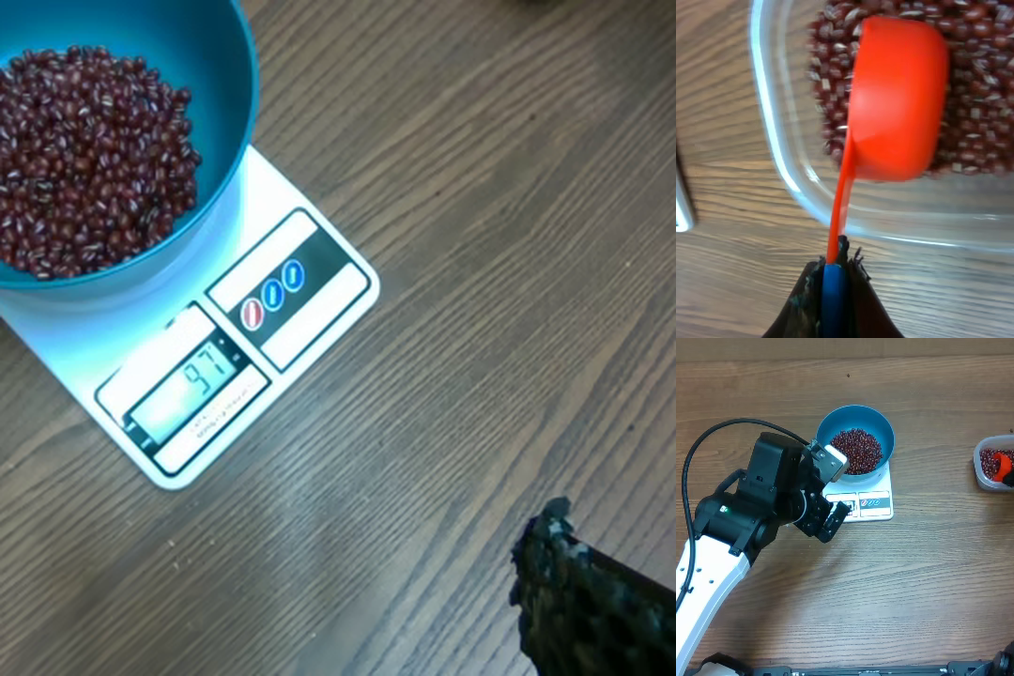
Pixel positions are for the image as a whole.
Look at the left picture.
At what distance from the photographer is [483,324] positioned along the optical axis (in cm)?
34.3

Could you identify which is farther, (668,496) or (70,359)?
(668,496)

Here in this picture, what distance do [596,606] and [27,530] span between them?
0.270m

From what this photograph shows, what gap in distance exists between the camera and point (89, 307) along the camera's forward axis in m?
0.281

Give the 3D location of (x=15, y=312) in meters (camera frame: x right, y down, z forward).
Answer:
(-0.156, -0.012, 0.276)

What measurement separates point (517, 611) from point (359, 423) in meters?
0.117

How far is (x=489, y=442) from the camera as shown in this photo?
32.9cm

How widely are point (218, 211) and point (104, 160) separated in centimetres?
6.2

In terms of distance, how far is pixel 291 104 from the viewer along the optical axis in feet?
1.149

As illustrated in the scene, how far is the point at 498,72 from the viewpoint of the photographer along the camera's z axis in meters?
0.380

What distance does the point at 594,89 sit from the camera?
38.9 centimetres

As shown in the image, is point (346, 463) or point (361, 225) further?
point (361, 225)

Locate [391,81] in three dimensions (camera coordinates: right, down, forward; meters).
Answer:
(0.030, -0.149, 0.365)

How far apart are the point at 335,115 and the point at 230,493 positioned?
0.714 ft

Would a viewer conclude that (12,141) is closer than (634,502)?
Yes

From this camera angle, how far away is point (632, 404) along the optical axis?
1.143 ft

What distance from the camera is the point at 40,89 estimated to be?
26.8 centimetres
